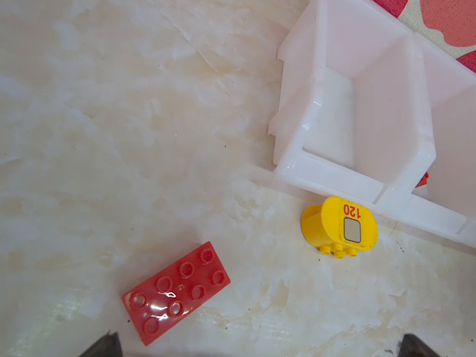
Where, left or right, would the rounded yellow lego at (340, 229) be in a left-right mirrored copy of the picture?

left

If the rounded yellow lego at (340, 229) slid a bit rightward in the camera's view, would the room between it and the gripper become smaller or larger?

larger

